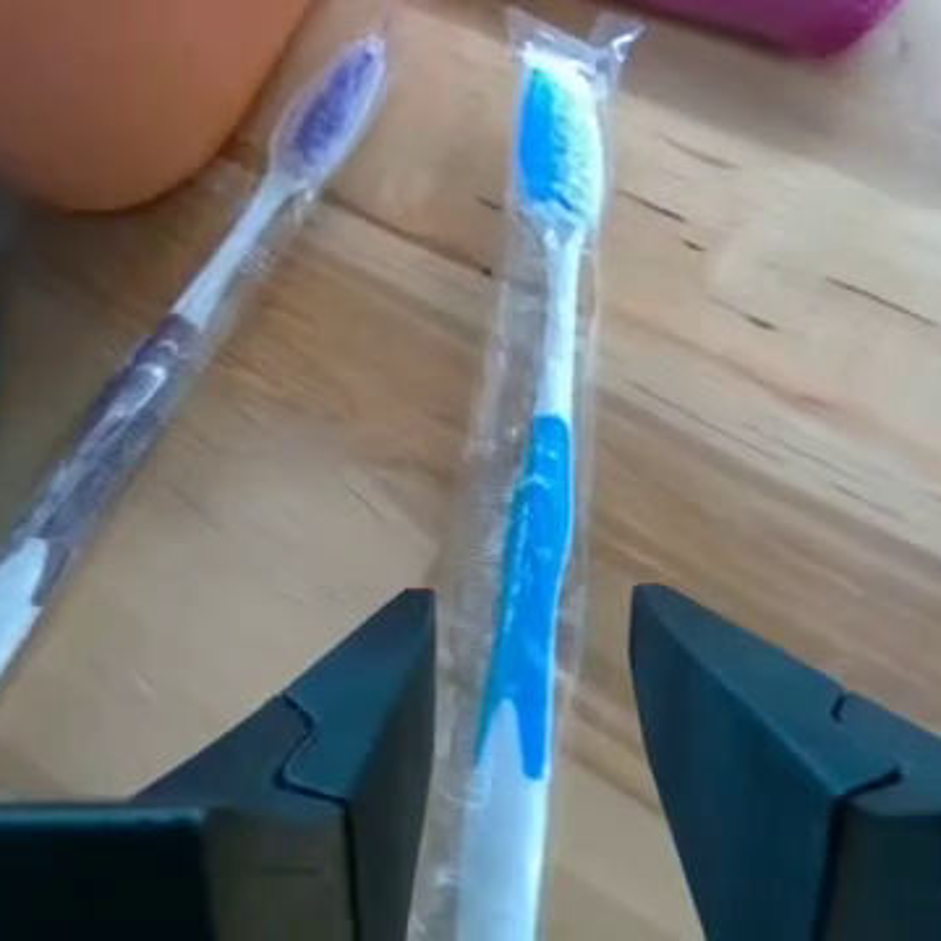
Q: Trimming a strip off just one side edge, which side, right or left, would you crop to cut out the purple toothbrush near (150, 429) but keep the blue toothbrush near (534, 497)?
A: left
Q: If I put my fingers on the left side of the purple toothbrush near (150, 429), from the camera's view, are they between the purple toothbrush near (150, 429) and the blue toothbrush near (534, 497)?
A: no
